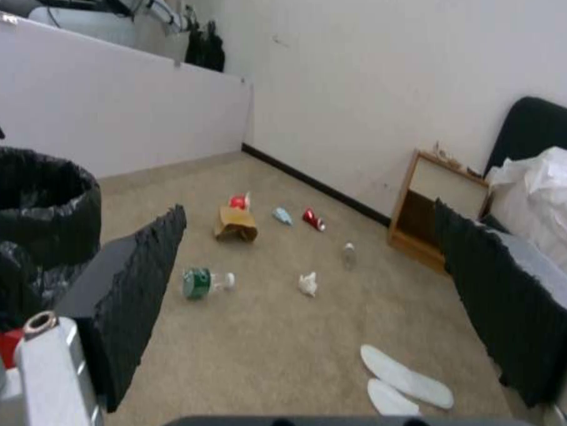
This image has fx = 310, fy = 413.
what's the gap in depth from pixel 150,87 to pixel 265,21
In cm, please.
About 82 centimeters
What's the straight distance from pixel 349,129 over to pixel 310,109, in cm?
About 30 centimeters
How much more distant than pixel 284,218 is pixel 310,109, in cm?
About 65 centimeters
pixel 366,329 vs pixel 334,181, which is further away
Pixel 334,181
